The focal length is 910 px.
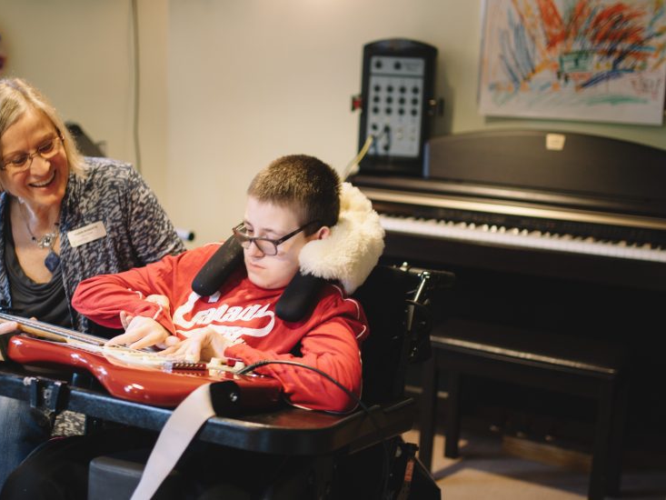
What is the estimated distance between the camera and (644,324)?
120 inches

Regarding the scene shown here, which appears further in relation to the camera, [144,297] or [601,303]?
[601,303]

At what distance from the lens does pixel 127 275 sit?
183 cm

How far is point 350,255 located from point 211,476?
0.45 m

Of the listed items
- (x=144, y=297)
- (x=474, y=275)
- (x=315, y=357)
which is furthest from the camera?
(x=474, y=275)

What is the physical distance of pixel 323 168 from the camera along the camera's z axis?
1.67m

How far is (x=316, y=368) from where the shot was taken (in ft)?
4.67

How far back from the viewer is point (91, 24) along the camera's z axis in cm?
391

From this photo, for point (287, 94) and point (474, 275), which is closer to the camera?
point (474, 275)

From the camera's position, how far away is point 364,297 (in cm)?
173

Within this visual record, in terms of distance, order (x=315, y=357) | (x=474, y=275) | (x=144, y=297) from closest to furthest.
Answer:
(x=315, y=357)
(x=144, y=297)
(x=474, y=275)

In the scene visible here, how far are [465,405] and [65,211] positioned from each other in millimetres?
1795

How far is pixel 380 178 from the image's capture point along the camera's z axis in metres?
3.30

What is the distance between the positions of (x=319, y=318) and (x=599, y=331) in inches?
70.9

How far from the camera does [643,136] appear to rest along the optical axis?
129 inches

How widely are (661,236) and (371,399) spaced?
151 centimetres

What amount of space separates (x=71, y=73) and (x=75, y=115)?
183 millimetres

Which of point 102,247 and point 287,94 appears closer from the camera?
point 102,247

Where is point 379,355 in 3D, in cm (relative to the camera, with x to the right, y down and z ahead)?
(9, 20, 171)

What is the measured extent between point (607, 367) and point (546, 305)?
54cm

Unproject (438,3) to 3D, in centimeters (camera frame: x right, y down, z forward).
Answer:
(40, -94, 347)

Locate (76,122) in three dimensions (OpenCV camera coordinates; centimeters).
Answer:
(-113, -56, 393)

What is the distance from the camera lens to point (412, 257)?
10.2ft
